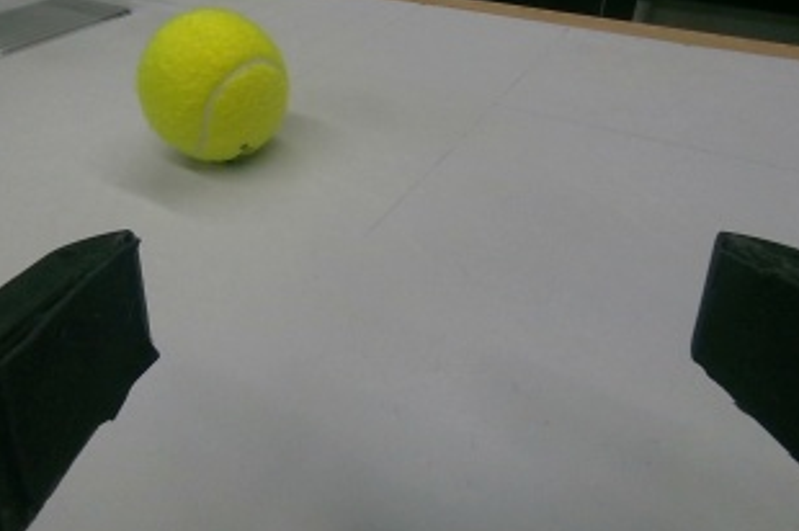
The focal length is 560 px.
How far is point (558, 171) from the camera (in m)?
0.254
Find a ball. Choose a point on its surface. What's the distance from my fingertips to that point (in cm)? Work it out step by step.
Where the fingertips would meet: pixel (417, 266), depth ≈ 11.2 cm
Ball: pixel (212, 83), depth ≈ 22.5 cm
Ahead = object depth - fingertip depth = 22.5 - 11.2 = 11.3 cm
Right of the fingertips ≈ -7.3 cm
Down from the fingertips ≈ -6.7 cm
Straight-line distance = √(ahead² + right² + down²) = √(11.3² + (-7.3)² + (-6.7)²) = 15.0 cm
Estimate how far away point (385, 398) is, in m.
0.161
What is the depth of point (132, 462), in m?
0.146
